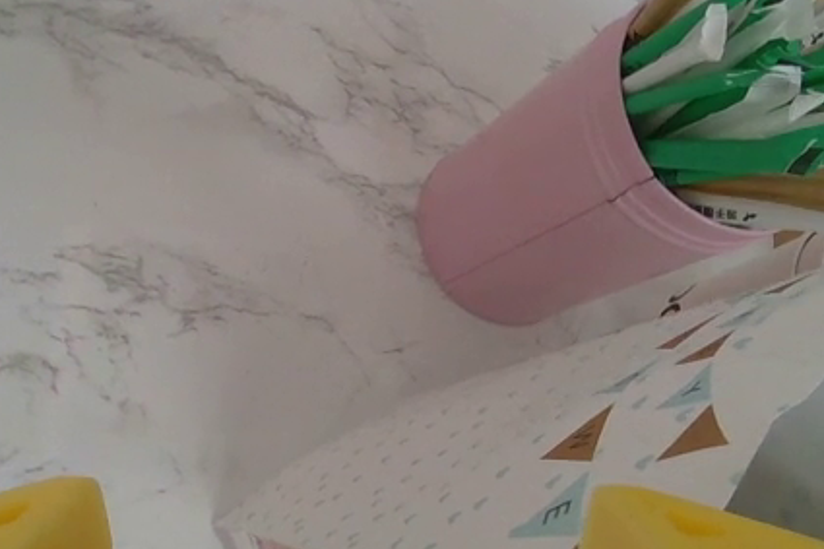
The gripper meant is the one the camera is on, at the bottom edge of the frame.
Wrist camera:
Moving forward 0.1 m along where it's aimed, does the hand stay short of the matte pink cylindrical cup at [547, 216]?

Yes.

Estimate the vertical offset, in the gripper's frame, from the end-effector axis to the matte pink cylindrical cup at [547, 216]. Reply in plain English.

The gripper's vertical error to the matte pink cylindrical cup at [547, 216], expressed in its own frame, is 0.054 m down.

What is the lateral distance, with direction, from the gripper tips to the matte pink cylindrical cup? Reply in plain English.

Roughly 0.081 m to the right for the matte pink cylindrical cup.

